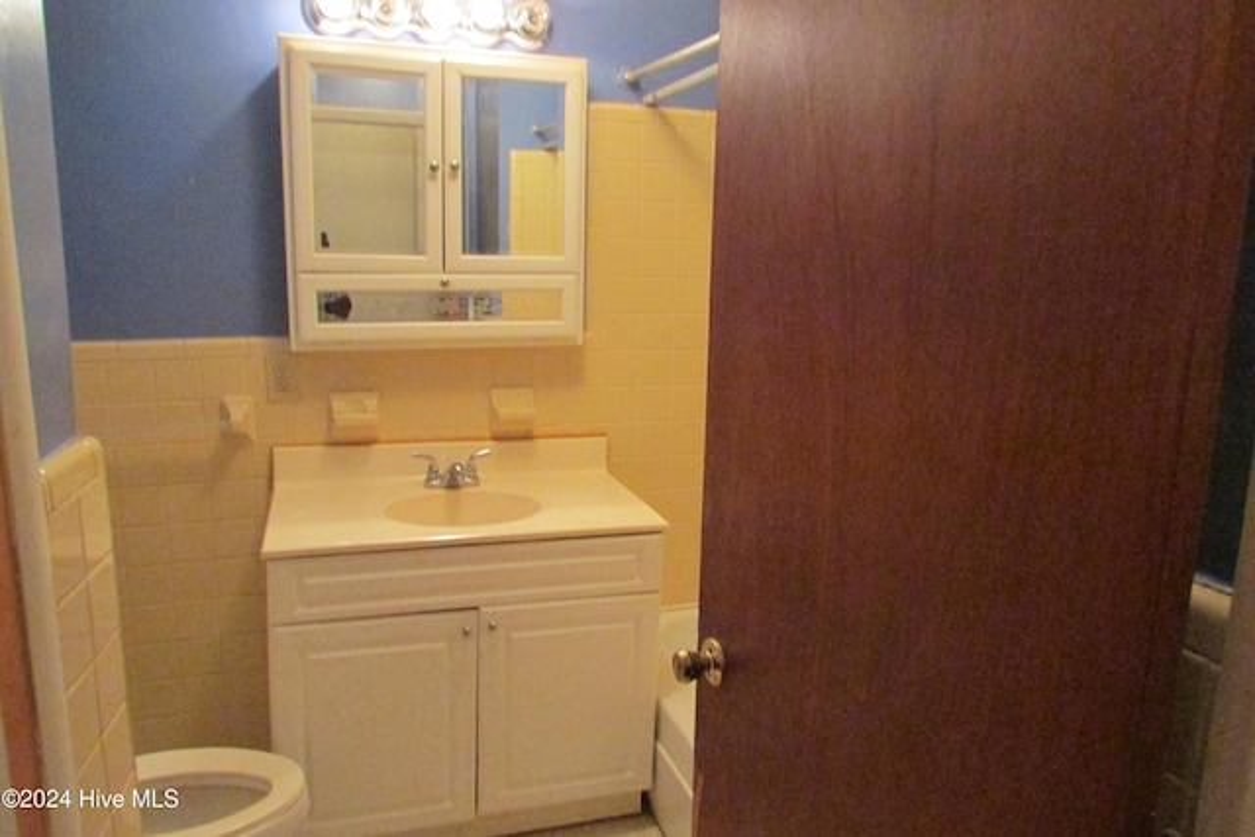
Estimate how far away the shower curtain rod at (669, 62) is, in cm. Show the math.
Edges: (620, 80), (720, 40)
True span ≈ 27.1 cm
Span in the image = √((720 − 620)² + (80 − 40)²) = 108 px
Focal length ≈ 860 px
Distance from the camera = focal length × true span / span in the image = 860 × 27.1 / 108 = 215.8 cm
